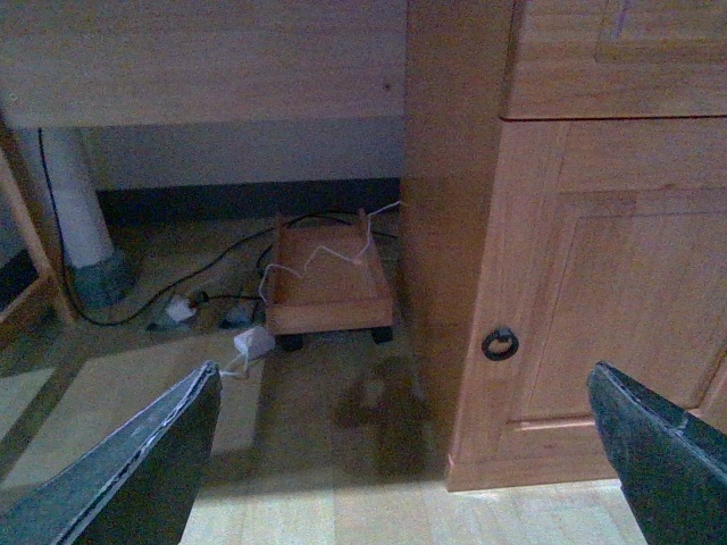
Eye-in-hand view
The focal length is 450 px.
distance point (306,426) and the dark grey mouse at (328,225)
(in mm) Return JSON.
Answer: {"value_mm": null}
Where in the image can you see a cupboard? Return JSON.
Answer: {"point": [590, 305]}
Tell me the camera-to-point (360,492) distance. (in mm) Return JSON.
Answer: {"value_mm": 657}
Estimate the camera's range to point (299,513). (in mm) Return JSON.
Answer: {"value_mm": 633}
